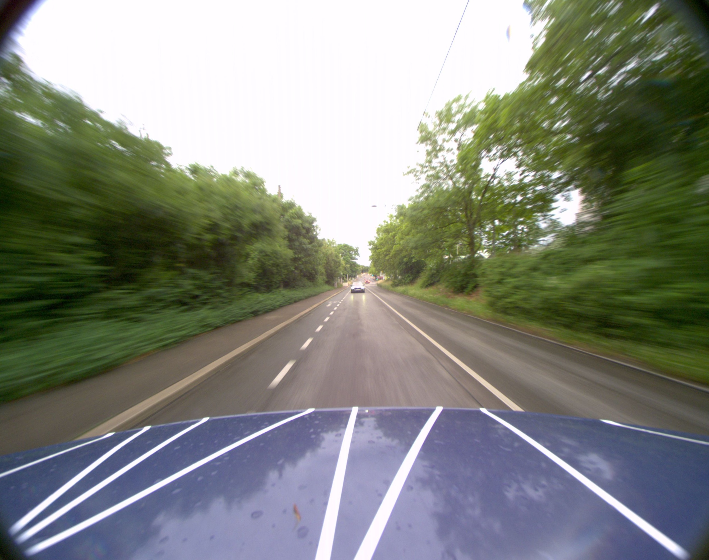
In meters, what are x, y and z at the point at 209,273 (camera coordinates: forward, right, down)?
(8.73, -5.11, -0.32)

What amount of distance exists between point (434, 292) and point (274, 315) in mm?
14724

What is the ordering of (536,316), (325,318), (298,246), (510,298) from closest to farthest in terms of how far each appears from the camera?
(536,316), (510,298), (325,318), (298,246)

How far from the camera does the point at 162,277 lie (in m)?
6.75

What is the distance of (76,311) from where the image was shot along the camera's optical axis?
4651 mm

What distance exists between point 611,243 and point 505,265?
3553mm

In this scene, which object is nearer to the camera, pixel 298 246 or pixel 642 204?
pixel 642 204

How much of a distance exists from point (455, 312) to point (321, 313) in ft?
23.0

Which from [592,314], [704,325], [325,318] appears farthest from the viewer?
[325,318]

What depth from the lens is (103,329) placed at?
17.8ft

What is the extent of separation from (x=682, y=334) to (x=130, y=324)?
36.6 ft

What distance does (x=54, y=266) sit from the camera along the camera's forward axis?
3945 millimetres

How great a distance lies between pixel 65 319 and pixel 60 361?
4.77 ft

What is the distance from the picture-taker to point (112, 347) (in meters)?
4.19

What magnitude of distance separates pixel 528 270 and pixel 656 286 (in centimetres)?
411

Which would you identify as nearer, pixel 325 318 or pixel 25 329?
pixel 25 329

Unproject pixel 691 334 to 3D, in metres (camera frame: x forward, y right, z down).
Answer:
(4.45, 5.99, 0.92)

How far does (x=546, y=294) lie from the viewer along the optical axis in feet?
24.0

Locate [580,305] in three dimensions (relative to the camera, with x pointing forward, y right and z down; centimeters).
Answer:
(599, 540, 54)

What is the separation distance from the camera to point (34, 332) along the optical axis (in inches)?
165

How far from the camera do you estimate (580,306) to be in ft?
19.7

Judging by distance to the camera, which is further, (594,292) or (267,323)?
(267,323)

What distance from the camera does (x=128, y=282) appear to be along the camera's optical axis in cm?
677
